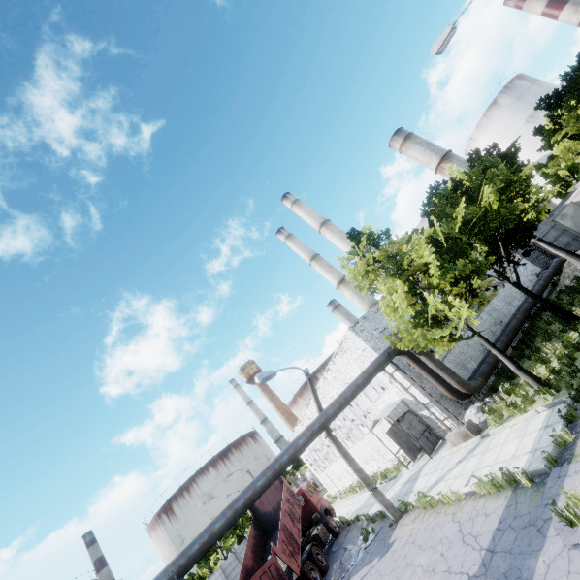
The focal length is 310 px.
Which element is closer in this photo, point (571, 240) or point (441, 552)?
point (441, 552)

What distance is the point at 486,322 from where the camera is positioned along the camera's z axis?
2195cm

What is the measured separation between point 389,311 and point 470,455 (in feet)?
22.2

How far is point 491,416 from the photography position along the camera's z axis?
14774 mm

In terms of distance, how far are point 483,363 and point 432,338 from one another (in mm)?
8082

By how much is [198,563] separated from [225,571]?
5.02 metres

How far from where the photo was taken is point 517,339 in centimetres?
2135

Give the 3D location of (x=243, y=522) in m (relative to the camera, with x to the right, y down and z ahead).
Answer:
(-9.41, 47.64, 64.95)

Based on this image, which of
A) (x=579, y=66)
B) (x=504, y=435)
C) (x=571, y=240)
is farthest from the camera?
(x=571, y=240)

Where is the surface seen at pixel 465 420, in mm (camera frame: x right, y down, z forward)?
(8987, 6655, 16250)

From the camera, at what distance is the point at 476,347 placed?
20.4 metres

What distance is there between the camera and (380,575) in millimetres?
11830

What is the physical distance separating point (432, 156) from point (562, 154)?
2432 inches

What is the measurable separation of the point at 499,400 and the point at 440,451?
4419 millimetres

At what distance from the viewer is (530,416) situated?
37.7 feet

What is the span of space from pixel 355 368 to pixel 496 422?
892 centimetres

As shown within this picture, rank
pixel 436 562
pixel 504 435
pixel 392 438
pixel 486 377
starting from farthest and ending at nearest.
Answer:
pixel 392 438 > pixel 486 377 > pixel 504 435 > pixel 436 562

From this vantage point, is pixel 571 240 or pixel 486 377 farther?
pixel 571 240

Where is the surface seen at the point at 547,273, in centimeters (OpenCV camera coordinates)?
(1889, -121, 2305)

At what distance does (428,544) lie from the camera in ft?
35.0

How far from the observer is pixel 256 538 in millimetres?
19394

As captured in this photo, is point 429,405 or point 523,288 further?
point 429,405

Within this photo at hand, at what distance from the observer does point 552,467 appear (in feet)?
27.4
